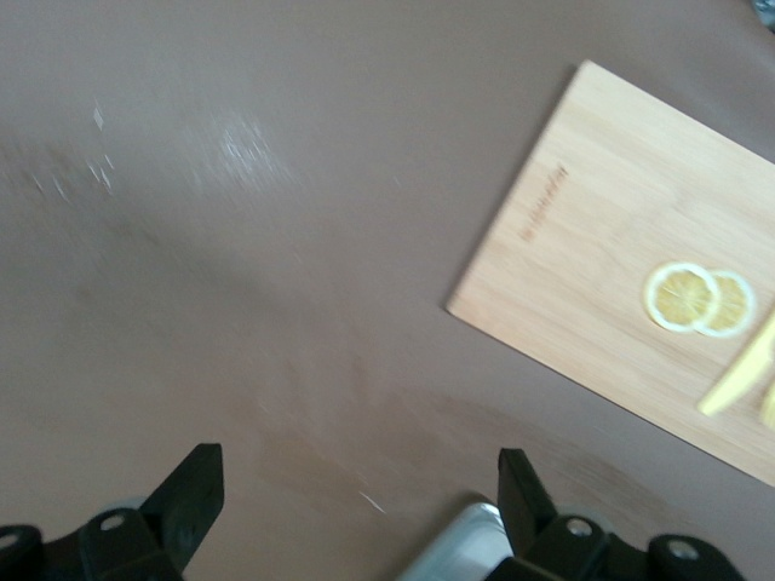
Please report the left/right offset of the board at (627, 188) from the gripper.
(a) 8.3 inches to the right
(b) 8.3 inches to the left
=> a
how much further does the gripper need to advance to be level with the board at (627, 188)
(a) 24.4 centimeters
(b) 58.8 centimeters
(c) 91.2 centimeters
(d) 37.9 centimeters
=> a
